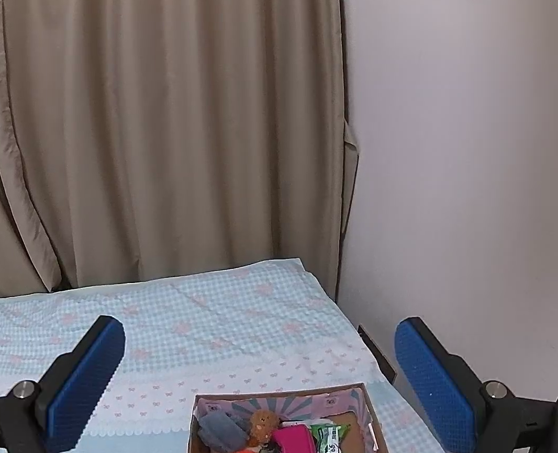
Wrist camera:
In the real scene, the surface at 513,232 and the shallow cardboard box @ 380,439 are separated by 41.6cm, point to point.
Looking at the pale blue checked bedspread @ 163,342 and the grey plush toy @ 223,434, the camera sits closer to the grey plush toy.
The camera is separated from the surface at 513,232 by 46.2cm.
The additional distance from the camera to the surface at 293,54, beyond the surface at 508,363, is 46.4cm.
